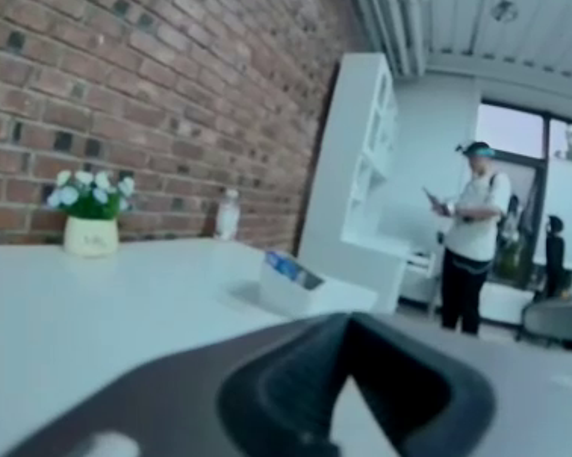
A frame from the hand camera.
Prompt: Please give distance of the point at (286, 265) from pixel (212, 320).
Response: Approximately 6.1 inches.

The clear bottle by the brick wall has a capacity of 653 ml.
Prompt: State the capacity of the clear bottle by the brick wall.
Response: The clear bottle has a capacity of 653 ml.

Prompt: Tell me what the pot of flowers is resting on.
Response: A white table

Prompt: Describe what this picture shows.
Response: A gripper is held over a white table with a pot of flowers, a clear bottle and a white box near a brick wall, while a person in a white top and dark trousers stands in the background.

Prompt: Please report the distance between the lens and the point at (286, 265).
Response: Depth: 16.5 inches.

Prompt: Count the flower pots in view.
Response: There is one flower pot.

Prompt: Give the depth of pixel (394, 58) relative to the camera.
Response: About 67.7 inches from the camera.

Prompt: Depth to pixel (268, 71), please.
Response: 33.2 inches.

